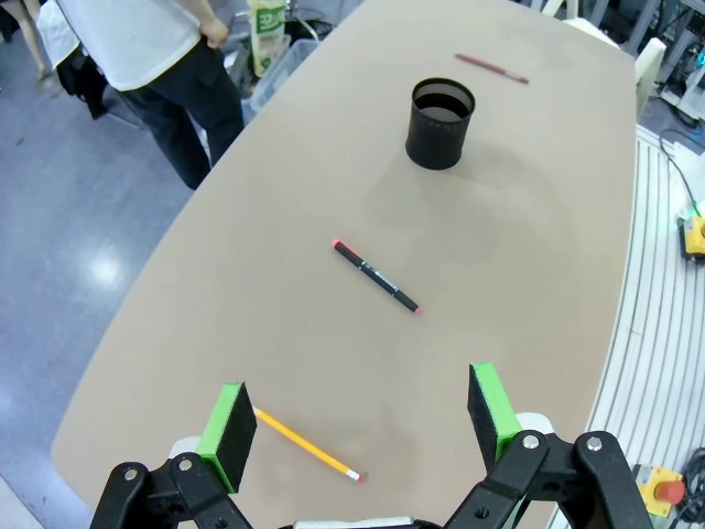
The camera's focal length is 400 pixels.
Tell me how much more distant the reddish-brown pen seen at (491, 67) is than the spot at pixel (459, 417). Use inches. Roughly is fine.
8 inches.
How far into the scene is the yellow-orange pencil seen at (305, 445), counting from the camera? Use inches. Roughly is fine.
16 inches.
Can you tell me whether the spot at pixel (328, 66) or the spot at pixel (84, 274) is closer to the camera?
The spot at pixel (328, 66).
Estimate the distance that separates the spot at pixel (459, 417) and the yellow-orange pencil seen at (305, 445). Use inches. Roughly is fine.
7 inches.
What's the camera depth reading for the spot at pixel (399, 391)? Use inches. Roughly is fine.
17 inches.
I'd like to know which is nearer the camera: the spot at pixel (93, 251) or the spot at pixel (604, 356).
The spot at pixel (604, 356).
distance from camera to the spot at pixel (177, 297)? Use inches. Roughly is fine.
19 inches.
